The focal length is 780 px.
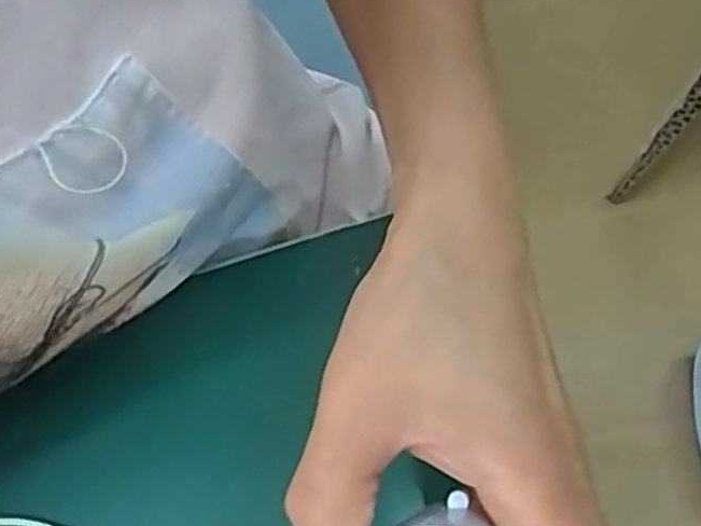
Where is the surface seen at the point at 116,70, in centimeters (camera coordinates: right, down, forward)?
(-5.1, -4.3, 18.5)

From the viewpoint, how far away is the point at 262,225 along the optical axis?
296 mm

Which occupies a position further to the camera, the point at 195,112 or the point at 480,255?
the point at 195,112

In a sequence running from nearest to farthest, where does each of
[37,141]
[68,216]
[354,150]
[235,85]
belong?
[37,141] → [68,216] → [235,85] → [354,150]

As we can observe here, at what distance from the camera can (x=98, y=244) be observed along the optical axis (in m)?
0.22

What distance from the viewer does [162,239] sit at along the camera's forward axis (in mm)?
236

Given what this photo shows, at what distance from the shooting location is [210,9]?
0.687 ft

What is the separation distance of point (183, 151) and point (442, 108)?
0.07 m

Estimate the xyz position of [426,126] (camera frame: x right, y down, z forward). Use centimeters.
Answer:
(2.2, -3.8, 21.8)

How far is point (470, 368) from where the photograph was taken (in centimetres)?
17.7

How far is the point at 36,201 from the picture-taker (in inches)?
7.78

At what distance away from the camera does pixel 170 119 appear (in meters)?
0.21

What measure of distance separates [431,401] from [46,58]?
0.355 feet

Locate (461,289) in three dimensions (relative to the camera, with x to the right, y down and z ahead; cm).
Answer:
(2.7, 0.6, 18.6)

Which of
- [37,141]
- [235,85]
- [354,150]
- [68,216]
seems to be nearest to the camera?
[37,141]

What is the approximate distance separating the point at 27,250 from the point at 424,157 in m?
0.10

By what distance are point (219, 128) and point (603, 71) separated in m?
0.20

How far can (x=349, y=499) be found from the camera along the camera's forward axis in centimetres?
17.6

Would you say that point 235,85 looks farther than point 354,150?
No

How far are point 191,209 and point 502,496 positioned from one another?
122 millimetres

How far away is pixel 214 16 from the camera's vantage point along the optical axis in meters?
0.21
